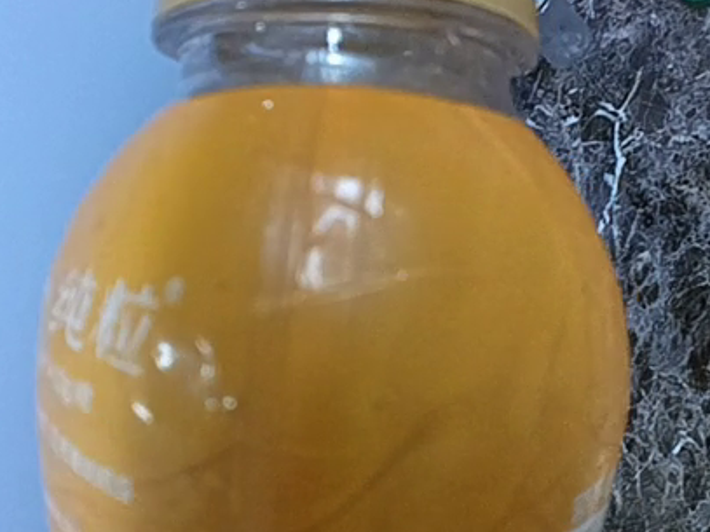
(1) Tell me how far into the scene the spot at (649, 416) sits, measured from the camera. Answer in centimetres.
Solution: Approx. 35.4 cm.
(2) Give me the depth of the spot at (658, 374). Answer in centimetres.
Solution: Approx. 36.0 cm.
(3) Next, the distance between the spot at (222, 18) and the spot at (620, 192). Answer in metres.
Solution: Approx. 0.434 m.
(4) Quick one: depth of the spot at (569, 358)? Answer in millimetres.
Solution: Approx. 55 mm.
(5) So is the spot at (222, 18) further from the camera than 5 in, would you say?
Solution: No.
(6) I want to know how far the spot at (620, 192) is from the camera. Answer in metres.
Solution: Approx. 0.431 m.
